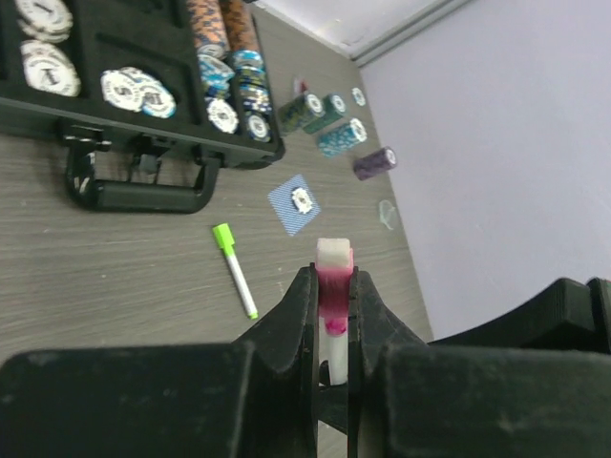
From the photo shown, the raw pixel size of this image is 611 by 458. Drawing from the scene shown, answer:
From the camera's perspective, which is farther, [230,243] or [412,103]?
[412,103]

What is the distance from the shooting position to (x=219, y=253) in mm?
448

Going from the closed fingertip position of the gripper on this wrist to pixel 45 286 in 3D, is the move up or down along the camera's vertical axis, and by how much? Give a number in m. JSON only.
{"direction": "down", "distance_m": 0.024}

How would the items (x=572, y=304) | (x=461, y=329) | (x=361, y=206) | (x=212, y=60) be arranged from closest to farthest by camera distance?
(x=572, y=304) → (x=212, y=60) → (x=361, y=206) → (x=461, y=329)

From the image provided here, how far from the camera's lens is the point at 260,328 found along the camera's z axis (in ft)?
0.303

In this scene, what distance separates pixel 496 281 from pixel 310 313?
2.336ft

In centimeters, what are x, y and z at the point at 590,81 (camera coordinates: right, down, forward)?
(46.4, -24.1, 63.2)

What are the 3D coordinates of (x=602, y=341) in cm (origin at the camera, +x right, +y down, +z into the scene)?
(9.1, 3.4, 11.8)

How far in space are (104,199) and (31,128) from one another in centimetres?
7.0

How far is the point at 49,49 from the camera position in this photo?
1.101 ft

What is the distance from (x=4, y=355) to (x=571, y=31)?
2.768 feet

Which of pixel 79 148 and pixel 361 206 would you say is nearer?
pixel 79 148

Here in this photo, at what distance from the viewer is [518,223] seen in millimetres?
698

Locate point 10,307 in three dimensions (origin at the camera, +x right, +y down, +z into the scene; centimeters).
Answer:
(-20.3, 5.4, 29.8)

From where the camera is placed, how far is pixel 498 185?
72.0 cm

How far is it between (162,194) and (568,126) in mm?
642

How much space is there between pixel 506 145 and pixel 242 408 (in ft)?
2.591

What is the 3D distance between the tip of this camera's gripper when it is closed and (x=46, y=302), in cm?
26.1

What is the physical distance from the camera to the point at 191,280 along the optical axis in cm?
41.2

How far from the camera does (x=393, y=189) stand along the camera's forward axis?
84.3cm

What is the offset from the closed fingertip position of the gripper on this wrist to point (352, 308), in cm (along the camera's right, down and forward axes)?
(0.2, 0.2, -4.4)

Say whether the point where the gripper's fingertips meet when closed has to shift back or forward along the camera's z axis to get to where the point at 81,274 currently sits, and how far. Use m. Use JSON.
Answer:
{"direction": "forward", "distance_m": 0.190}

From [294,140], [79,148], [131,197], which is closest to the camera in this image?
[79,148]

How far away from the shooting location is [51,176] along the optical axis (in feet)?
1.132

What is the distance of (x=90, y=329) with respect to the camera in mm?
331

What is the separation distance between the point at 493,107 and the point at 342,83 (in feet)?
0.931

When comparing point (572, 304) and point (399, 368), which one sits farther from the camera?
point (572, 304)
